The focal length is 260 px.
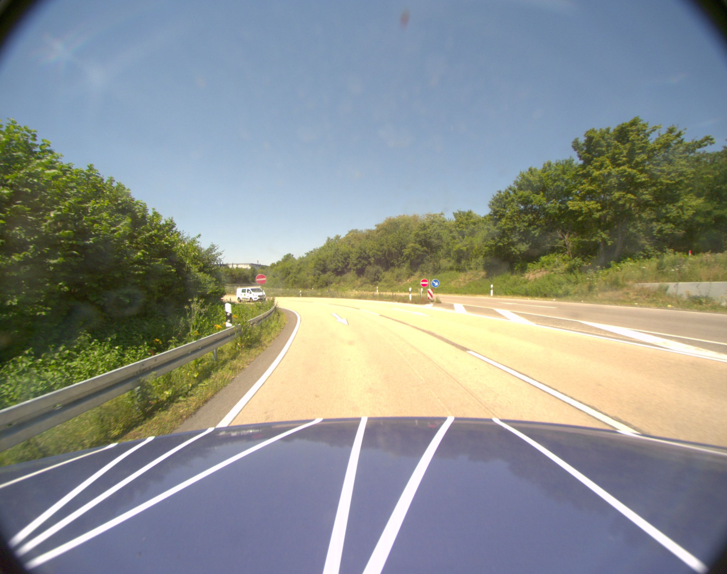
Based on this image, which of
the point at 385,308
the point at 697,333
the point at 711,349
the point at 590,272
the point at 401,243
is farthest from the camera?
the point at 401,243

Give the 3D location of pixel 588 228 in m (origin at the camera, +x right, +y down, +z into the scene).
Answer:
(21.09, -5.77, 24.13)

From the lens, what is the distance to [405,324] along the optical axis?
10.5 m

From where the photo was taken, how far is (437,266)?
138 ft

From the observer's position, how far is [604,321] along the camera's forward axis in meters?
9.20

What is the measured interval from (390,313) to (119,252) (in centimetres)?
1119

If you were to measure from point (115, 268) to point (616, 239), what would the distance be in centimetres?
2830

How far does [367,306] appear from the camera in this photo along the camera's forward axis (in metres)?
19.3

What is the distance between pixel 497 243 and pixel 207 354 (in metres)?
30.6

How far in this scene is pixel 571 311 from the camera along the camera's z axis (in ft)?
39.3

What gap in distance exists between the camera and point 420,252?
149 ft

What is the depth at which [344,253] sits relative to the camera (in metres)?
68.7

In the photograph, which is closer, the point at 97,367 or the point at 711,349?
the point at 97,367

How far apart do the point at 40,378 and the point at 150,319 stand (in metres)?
4.82

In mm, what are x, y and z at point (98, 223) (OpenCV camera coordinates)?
(-6394, -1593, 6136)

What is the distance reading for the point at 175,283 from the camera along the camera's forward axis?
9904 millimetres

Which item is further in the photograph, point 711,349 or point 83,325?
point 83,325

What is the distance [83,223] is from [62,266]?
2.20 m

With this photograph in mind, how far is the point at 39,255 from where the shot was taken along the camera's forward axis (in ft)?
16.3

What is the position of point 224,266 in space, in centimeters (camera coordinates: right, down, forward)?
(-960, -157, 1748)

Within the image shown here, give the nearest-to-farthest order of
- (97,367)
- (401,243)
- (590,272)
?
(97,367) → (590,272) → (401,243)

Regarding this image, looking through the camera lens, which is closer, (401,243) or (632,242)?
(632,242)

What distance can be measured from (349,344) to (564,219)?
95.0ft
